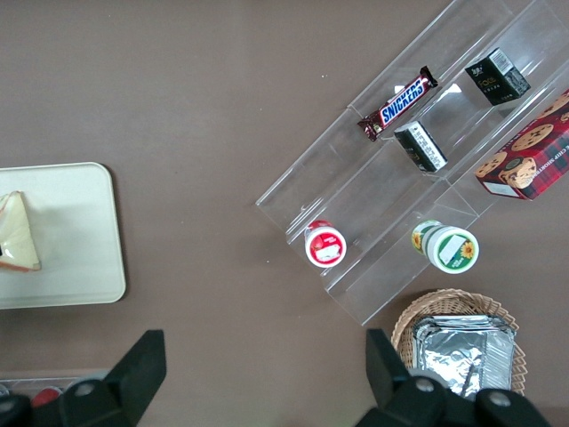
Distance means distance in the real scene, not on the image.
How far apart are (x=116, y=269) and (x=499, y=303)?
66.1 cm

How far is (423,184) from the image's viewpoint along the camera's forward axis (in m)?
0.60

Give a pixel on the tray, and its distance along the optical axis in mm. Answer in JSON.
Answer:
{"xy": [80, 231], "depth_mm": 617}

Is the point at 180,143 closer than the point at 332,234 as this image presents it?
No

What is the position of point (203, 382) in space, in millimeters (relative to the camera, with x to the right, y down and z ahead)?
(-161, 317, 657)

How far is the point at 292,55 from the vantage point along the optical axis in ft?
1.88

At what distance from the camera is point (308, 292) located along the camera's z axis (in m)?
0.64

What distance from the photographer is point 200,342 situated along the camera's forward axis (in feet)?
2.12

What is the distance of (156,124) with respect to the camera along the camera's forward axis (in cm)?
59.0

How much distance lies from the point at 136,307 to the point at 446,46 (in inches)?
27.08

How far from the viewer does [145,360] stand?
12.1cm

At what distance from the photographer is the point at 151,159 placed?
0.60 meters

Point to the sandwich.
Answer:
(18, 234)

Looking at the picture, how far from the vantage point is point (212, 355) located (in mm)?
650

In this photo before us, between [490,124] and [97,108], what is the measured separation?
63.5 centimetres

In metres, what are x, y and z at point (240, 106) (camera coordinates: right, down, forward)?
(-0.082, -0.174, 0.585)

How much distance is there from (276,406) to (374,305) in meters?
0.28

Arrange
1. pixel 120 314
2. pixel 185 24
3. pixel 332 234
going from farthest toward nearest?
pixel 120 314
pixel 185 24
pixel 332 234

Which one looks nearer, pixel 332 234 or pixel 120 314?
pixel 332 234
